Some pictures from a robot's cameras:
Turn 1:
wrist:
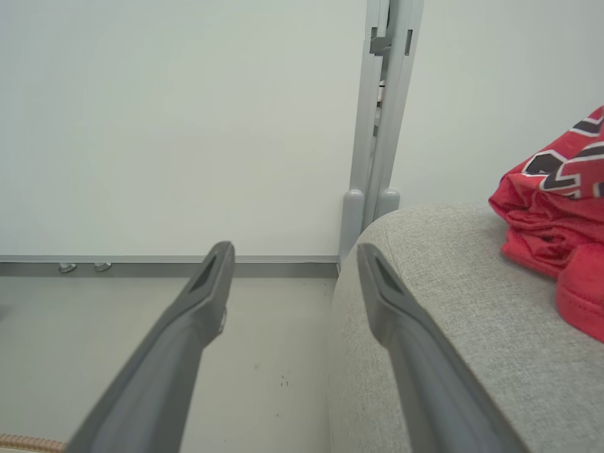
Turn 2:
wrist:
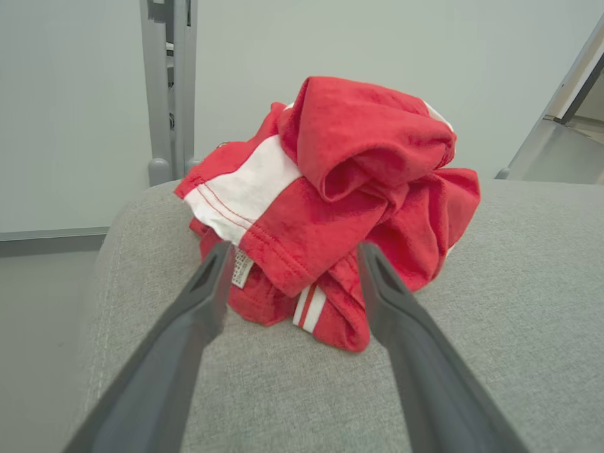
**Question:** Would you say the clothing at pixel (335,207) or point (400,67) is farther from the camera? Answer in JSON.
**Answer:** {"result": "point (400,67)"}

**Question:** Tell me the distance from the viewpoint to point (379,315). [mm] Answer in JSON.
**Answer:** {"result_mm": 87}

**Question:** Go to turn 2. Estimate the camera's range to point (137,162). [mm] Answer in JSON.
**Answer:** {"result_mm": 565}

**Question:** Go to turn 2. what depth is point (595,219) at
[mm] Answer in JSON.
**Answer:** {"result_mm": 426}

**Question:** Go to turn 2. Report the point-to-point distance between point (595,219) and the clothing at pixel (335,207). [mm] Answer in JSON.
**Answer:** {"result_mm": 454}

